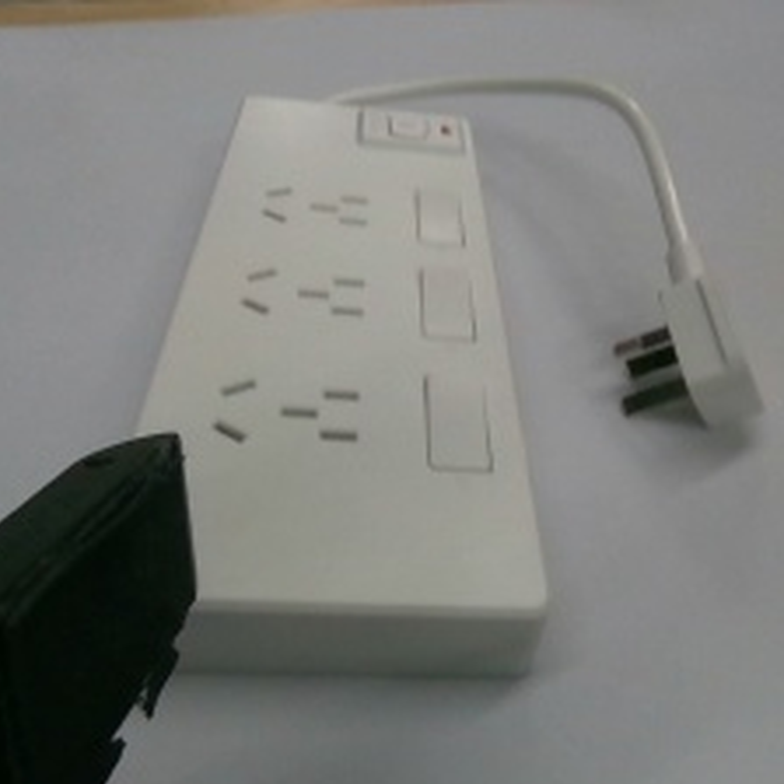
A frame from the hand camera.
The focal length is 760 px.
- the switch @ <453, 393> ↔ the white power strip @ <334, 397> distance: 3cm
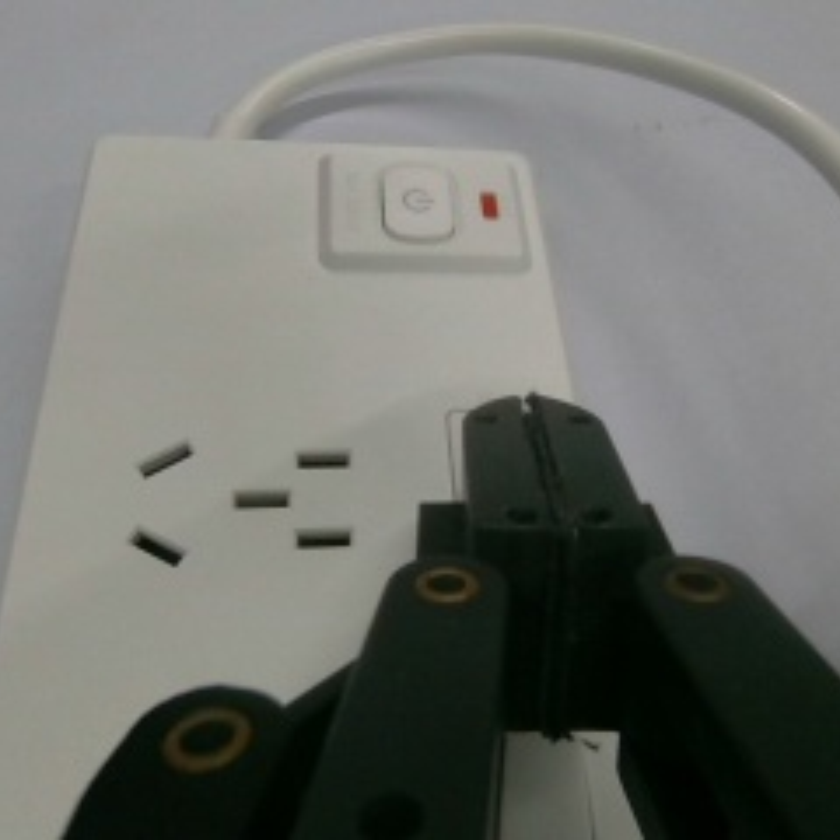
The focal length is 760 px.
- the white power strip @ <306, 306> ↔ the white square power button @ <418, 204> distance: 3cm
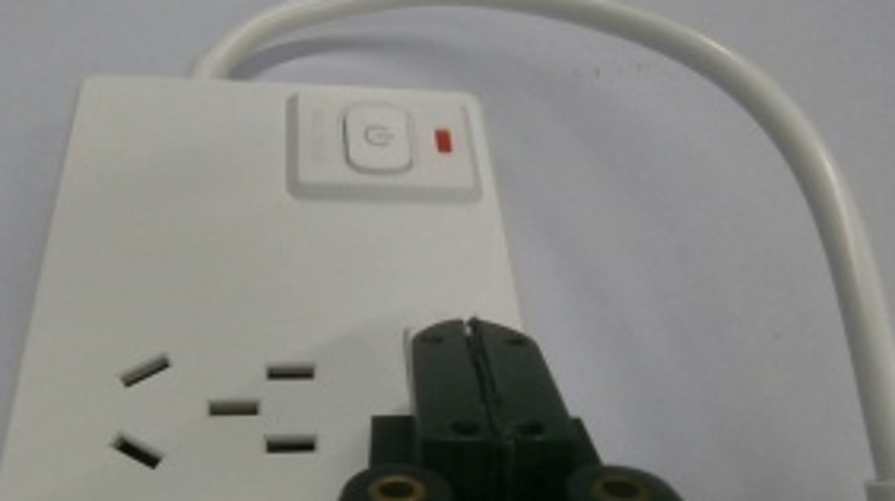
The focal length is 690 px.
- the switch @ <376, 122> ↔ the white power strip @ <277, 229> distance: 3cm
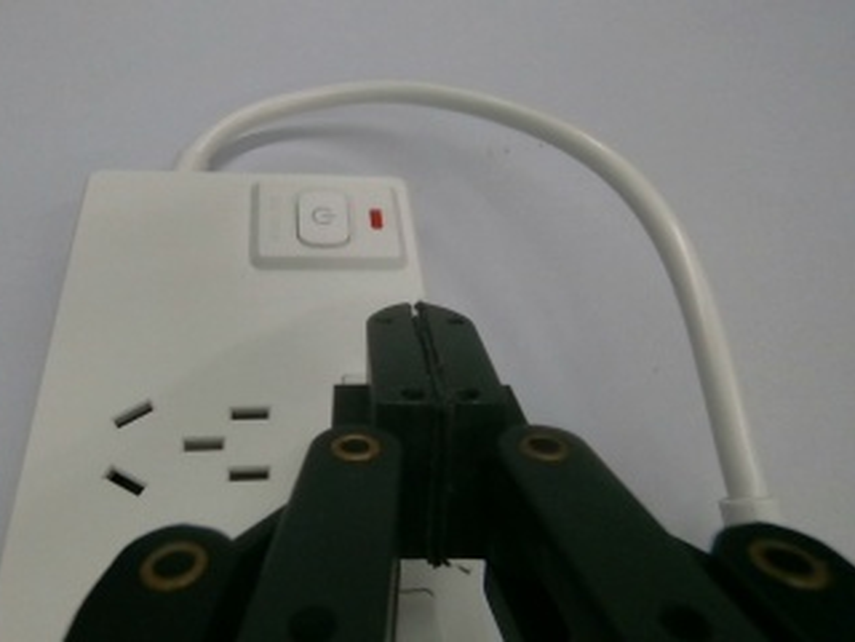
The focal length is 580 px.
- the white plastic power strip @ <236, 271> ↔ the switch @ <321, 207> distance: 3cm
